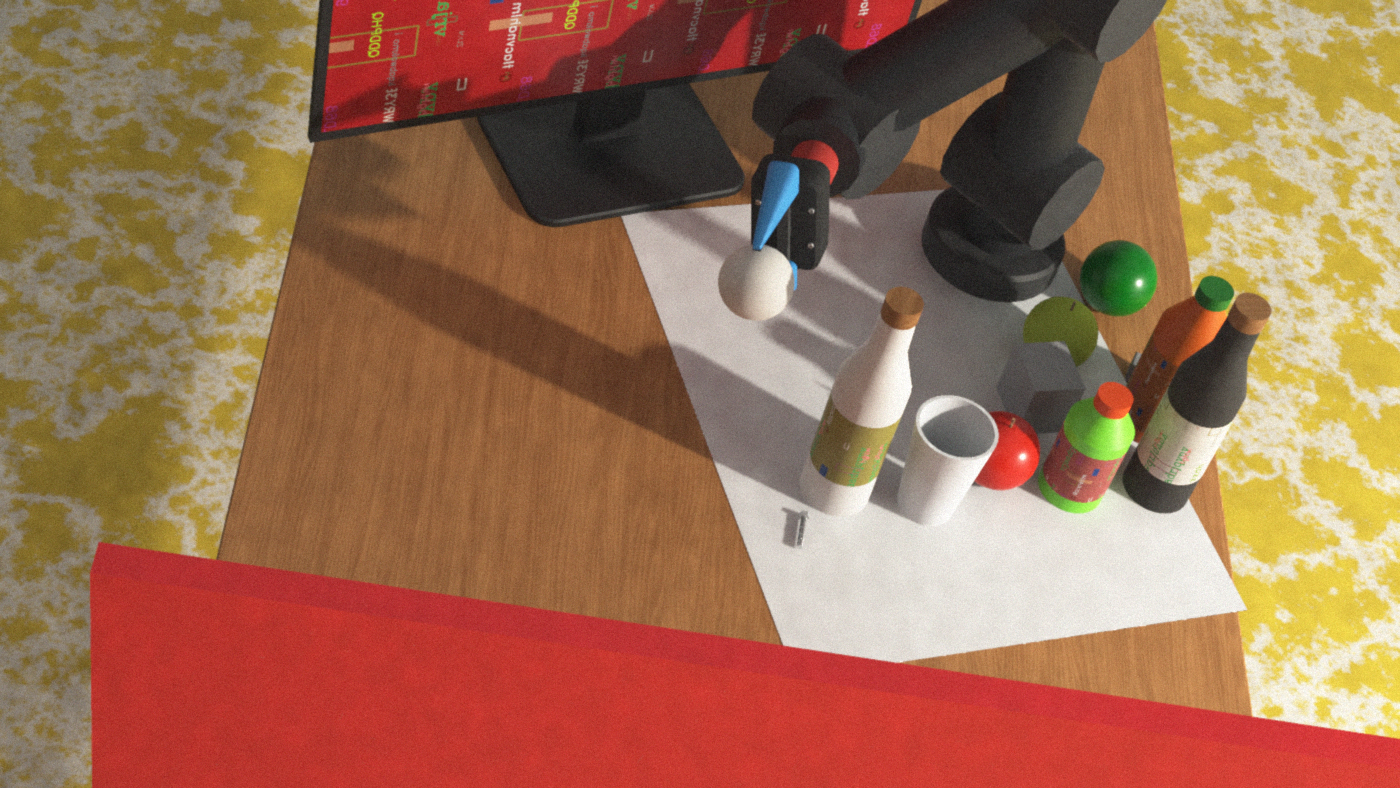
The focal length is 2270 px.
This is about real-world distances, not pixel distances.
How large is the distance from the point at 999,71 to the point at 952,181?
183mm

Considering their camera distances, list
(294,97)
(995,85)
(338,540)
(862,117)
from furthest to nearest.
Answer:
(294,97) → (995,85) → (862,117) → (338,540)

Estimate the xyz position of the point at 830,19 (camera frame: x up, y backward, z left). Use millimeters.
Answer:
(348, -2116, -121)

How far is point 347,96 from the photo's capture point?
1929mm

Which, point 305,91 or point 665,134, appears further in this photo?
point 305,91

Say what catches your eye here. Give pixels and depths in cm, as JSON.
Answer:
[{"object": "bottle", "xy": [863, 411], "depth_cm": 179.3}, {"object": "bolt", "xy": [803, 518], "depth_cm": 187.3}]

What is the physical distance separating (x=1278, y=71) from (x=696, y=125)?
1616 mm

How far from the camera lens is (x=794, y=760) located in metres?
1.238

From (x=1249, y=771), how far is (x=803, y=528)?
0.680m

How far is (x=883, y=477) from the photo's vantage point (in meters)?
1.928

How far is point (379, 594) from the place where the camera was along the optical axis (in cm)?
116.5

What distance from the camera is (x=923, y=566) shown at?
1.872 m

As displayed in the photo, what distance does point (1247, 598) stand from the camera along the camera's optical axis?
277.2 cm

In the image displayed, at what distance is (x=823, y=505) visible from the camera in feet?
6.178

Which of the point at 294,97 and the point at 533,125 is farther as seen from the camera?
the point at 294,97

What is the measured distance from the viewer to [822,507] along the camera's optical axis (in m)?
1.885

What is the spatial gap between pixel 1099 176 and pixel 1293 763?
3.025 ft

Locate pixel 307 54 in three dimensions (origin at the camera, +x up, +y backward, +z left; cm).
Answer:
(46.1, -309.1, 53.4)
